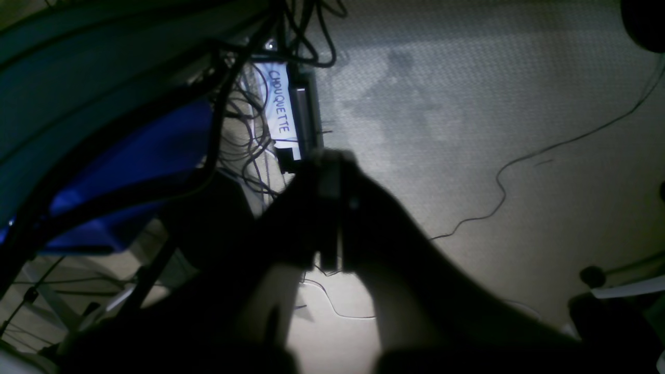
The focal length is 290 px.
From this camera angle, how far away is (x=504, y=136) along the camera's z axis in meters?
0.639

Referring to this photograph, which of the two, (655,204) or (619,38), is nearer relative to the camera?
(619,38)

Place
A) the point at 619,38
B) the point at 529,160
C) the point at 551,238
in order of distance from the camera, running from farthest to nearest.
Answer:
the point at 551,238
the point at 529,160
the point at 619,38

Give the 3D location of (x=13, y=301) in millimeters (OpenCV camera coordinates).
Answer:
(-1249, 447, 1085)

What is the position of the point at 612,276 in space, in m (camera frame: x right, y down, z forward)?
(0.831, 0.264, 0.835)

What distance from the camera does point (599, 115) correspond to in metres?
0.605

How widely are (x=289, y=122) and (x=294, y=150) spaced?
0.066 meters

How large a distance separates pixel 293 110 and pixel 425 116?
28.6 centimetres

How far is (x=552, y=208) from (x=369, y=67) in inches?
23.81

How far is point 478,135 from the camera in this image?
64.1cm

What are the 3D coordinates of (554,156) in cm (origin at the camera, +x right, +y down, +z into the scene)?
(51.6, -7.3, 65.9)

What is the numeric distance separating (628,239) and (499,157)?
20.09 inches

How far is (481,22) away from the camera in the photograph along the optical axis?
51.8 cm

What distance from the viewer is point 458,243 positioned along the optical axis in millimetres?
826

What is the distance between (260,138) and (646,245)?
111.4 cm

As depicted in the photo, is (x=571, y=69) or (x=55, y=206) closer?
(x=55, y=206)

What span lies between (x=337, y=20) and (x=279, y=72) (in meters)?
0.144

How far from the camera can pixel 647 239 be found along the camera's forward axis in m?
0.790

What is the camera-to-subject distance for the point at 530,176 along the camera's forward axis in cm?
69.2

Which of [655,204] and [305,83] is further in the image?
[655,204]

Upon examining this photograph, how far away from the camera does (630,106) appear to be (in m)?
0.593

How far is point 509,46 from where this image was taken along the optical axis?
0.537 m

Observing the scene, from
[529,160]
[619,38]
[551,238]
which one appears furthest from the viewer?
[551,238]
